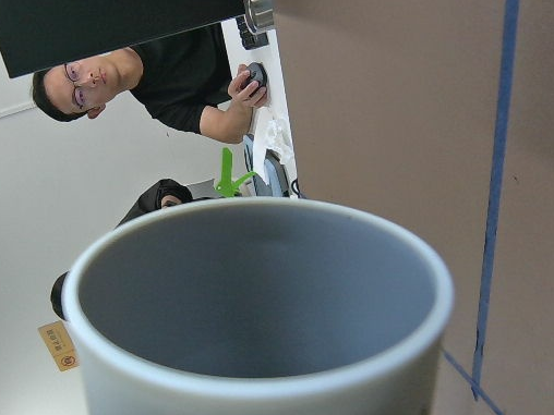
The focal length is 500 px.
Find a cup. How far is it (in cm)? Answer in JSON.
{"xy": [255, 403], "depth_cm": 8.1}
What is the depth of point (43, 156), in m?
2.639
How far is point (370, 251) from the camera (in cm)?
13.9
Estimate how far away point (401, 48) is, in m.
0.417
